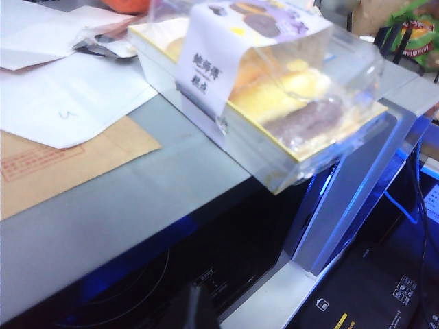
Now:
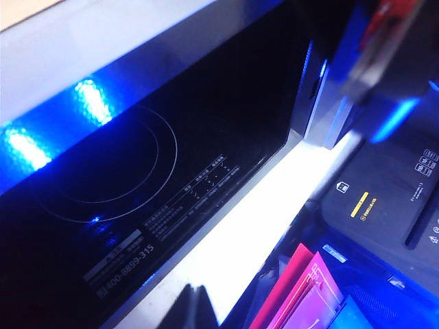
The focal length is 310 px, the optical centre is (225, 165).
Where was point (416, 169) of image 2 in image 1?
[394, 295]
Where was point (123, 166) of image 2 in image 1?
hidden
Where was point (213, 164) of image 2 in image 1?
[202, 277]
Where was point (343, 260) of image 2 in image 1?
out of view
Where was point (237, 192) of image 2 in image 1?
[223, 312]
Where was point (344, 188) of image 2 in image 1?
[324, 306]
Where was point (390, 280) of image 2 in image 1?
out of view
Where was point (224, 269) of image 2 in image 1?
out of view
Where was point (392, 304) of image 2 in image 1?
out of view
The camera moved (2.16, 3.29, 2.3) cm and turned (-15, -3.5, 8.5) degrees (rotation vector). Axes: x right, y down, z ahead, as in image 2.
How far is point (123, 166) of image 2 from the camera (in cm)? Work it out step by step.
In image 1: hidden, so can't triangulate
Estimated depth ≈ 35.3 cm
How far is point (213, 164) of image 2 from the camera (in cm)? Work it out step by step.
In image 1: (202, 277)
Lens distortion: small
Without the rotation = (202, 277) rotated by (15, 3.5, -8.5) degrees = (232, 192)
Shift in y = 192 − 164 = 28 px
Pixels from centre = 192 − 165 = 27 px
Depth = (focal length × move down − pixels from centre × move ahead) ÷ shift = (310 × 3.29 − 27 × 2.3) ÷ 28 = (1019.9 − 62.1) ÷ 28 = 957.8 ÷ 28 = 34.2 cm
